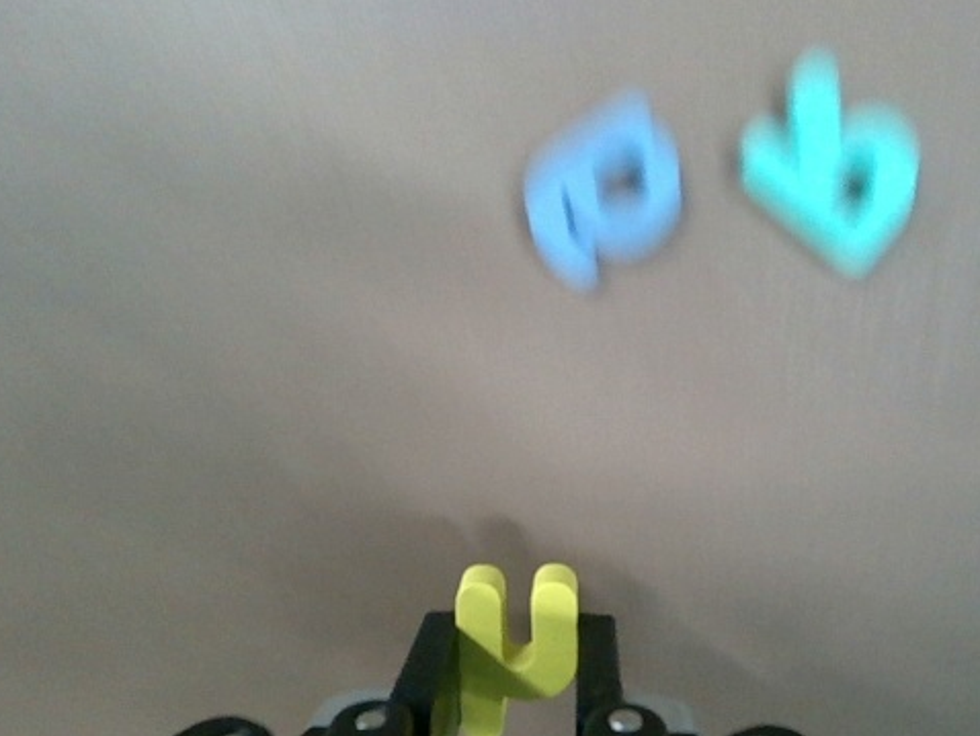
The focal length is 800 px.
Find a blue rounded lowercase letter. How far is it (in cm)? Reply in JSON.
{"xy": [605, 214], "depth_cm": 16.8}
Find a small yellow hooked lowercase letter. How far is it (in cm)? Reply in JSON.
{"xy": [513, 650], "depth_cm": 15.6}
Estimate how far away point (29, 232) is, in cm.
17.4
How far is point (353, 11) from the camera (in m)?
0.167
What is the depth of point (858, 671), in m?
0.189
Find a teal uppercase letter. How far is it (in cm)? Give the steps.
Location: (833, 179)
Endpoints: (784, 121), (905, 222)
Size in the image = √((905 - 784)² + (222 - 121)²) = 158 px
Physical size ≈ 3.4 cm
Distance = focal length × physical size / size in the image = 800 × 3.4 / 158 = 17.2 cm
